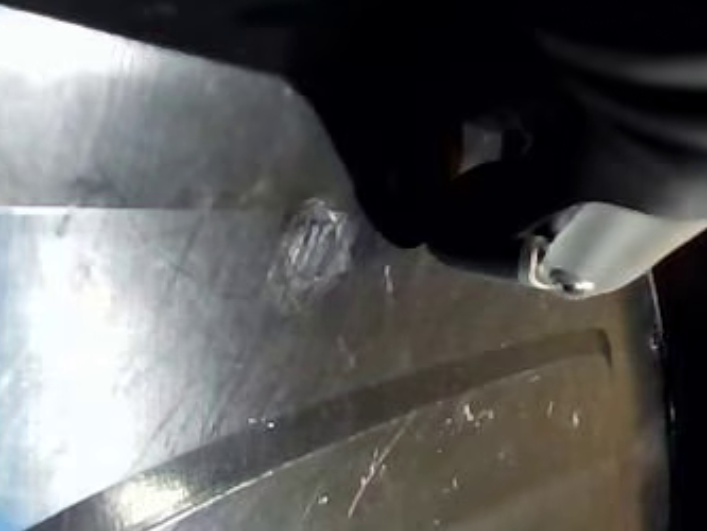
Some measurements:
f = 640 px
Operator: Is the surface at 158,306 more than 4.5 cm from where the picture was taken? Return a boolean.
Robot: true
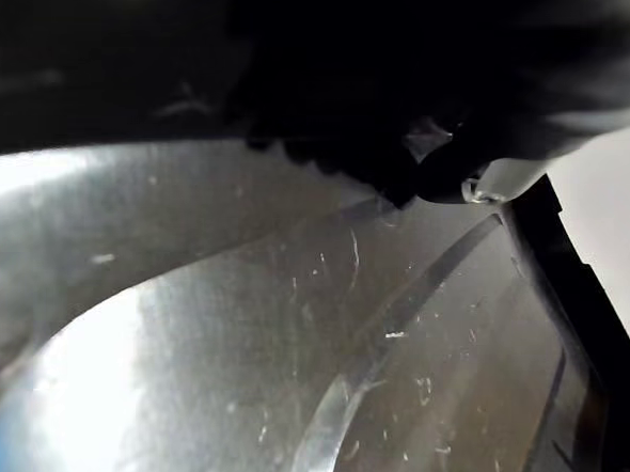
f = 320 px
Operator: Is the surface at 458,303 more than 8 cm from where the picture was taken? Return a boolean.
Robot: true
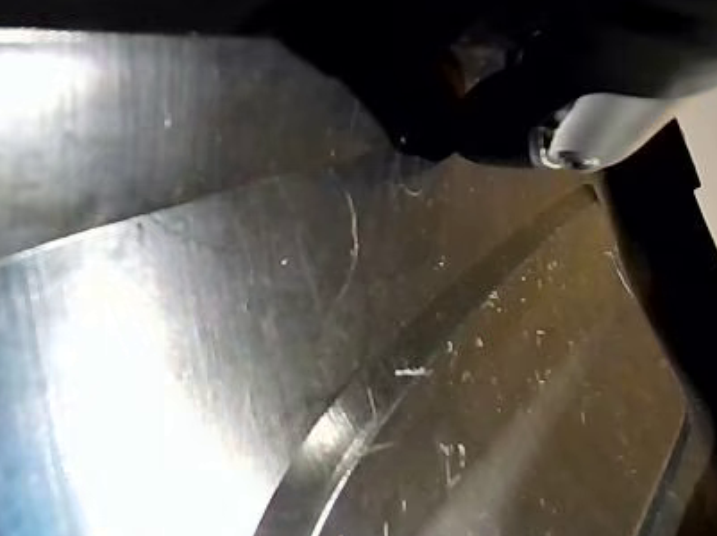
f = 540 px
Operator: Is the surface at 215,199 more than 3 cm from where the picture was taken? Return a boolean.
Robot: true
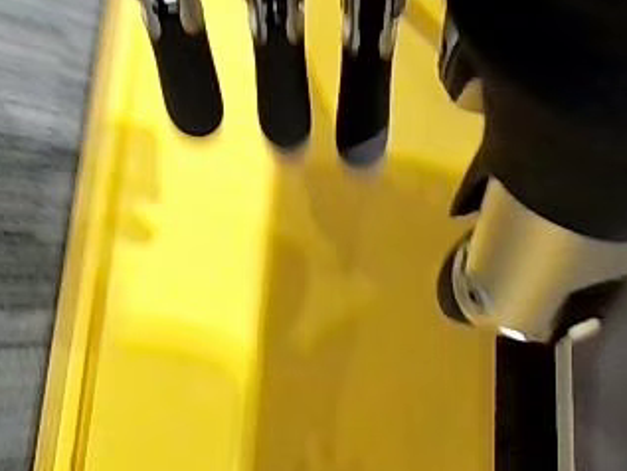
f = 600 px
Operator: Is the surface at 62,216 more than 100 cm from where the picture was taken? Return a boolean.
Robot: false
